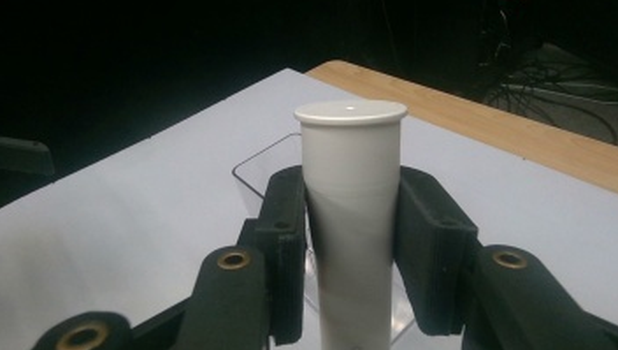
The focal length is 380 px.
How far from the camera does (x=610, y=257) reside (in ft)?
0.926

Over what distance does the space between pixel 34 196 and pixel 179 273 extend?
0.265 metres

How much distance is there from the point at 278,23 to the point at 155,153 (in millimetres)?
908

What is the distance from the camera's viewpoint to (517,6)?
175.3 cm

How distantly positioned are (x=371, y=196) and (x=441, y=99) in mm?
484

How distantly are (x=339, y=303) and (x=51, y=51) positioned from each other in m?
0.973

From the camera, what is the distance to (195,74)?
110.3cm

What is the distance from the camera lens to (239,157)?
1.528 ft

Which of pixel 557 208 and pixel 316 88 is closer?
pixel 557 208

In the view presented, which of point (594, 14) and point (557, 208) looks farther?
point (594, 14)

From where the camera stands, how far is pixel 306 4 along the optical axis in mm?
1318

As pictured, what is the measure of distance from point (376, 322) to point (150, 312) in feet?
0.883

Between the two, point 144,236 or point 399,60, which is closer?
point 144,236

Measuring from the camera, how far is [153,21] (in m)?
0.970

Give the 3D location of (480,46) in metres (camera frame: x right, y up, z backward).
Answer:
(0.697, 0.522, -1.545)

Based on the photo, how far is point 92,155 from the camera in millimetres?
957

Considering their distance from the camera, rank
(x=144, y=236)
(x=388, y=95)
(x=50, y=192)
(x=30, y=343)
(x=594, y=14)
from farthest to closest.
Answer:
1. (x=594, y=14)
2. (x=388, y=95)
3. (x=50, y=192)
4. (x=144, y=236)
5. (x=30, y=343)

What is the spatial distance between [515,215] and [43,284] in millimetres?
432

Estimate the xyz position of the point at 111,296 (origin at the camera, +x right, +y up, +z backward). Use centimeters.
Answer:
(-17.2, -10.5, -33.1)

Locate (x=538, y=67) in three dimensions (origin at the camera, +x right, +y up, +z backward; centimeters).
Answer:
(113.0, 52.8, -186.7)

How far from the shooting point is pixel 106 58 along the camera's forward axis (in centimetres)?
91.2

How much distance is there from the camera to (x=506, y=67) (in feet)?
5.948

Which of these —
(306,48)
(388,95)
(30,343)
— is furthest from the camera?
(306,48)
